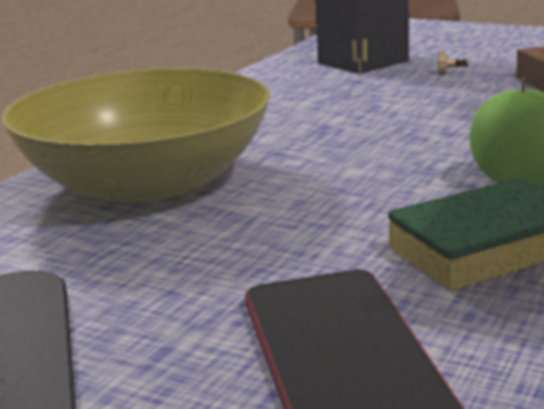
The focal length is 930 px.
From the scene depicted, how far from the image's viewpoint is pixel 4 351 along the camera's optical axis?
0.48 metres

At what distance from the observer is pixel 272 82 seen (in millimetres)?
954

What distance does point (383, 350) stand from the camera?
0.46 m

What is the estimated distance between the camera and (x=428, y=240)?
0.53 m

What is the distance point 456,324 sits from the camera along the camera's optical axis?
49.2 centimetres

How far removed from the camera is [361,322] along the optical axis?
484 millimetres

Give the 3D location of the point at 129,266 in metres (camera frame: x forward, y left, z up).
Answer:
(0.582, 0.086, -0.037)

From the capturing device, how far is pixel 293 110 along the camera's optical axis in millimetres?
861

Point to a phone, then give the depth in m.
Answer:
[350, 369], 0.446 m

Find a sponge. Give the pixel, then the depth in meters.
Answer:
[485,232], 0.533 meters

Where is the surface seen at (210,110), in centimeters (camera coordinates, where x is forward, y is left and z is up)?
(76.1, 5.0, 7.7)

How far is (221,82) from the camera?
758 mm
